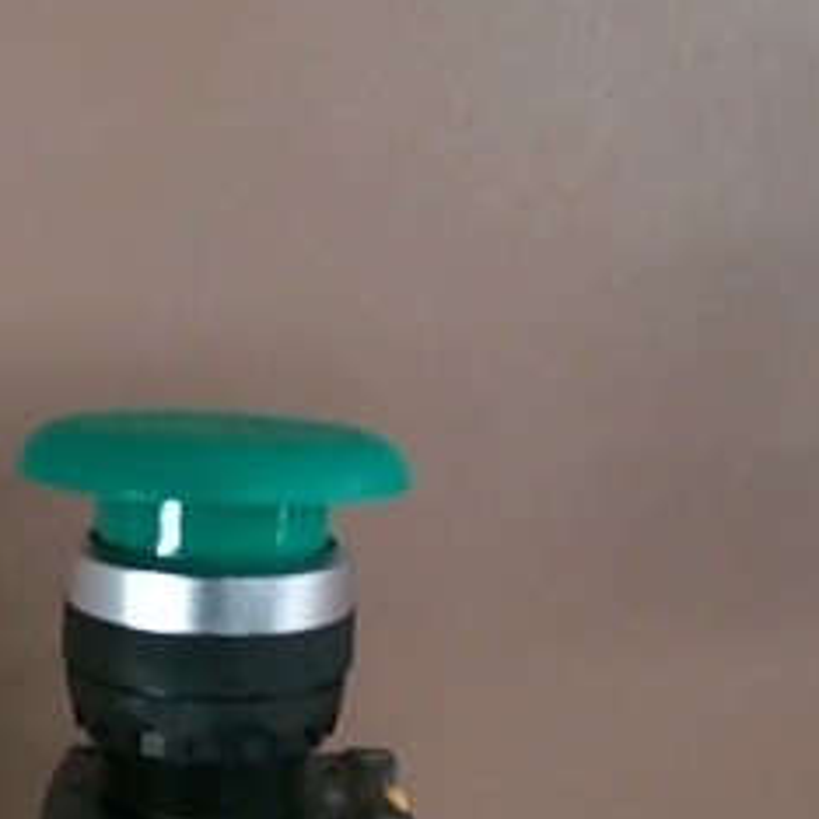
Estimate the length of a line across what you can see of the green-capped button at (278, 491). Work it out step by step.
Physical size ≈ 3.1 cm
Opposite edges: (75, 491), (404, 491)
Size in pixels = 404 - 75 = 329 px
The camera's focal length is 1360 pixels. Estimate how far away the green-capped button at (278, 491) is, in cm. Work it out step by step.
Distance from the camera = focal length * physical size / size in pixels = 1360 * 3.1 / 329 = 12.8 cm
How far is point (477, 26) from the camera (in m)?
0.278
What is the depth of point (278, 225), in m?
0.285
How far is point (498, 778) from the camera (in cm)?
30.7
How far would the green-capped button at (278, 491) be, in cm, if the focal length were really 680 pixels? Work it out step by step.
Distance from the camera = focal length * physical size / size in pixels = 680 * 3.1 / 329 = 6.4 cm
